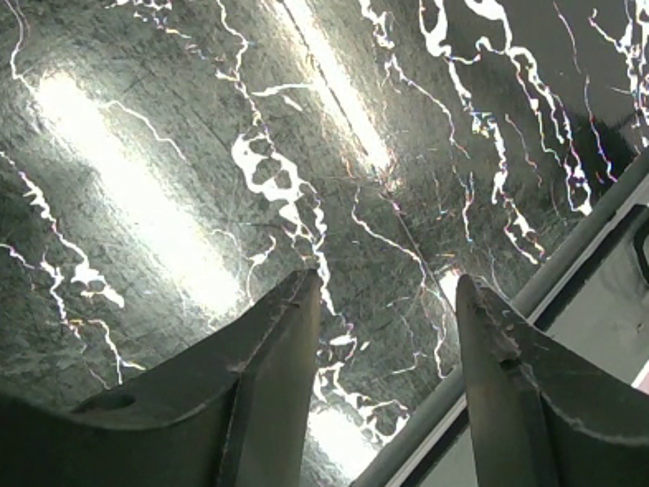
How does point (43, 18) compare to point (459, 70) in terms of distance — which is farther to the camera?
point (459, 70)

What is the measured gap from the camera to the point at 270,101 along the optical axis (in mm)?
311

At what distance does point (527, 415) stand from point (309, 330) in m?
0.07

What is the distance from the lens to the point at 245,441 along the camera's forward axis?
80mm

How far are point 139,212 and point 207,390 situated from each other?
0.22 metres

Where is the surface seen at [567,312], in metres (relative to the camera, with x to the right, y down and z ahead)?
(0.178, 0.051, 0.458)

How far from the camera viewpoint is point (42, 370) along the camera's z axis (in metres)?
0.28

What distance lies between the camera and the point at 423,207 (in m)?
0.37

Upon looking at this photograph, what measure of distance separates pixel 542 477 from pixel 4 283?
0.25 metres

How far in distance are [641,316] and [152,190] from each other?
407mm

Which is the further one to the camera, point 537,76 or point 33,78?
point 537,76

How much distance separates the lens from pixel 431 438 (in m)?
0.41

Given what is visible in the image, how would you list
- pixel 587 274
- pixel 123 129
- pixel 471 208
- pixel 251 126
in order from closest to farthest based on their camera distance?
pixel 123 129
pixel 251 126
pixel 471 208
pixel 587 274

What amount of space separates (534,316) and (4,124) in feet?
1.15

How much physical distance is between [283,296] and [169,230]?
0.18m

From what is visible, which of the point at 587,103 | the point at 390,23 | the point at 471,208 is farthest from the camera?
the point at 587,103

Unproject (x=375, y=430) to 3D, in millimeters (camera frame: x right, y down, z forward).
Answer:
(31, 109, 384)

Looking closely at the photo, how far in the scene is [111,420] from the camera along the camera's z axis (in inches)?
2.65

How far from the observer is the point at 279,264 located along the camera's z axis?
1.082ft

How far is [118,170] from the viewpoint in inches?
11.08

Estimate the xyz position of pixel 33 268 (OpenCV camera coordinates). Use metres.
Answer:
(-0.116, 0.009, 0.272)

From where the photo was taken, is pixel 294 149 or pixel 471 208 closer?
pixel 294 149

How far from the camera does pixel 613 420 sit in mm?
66
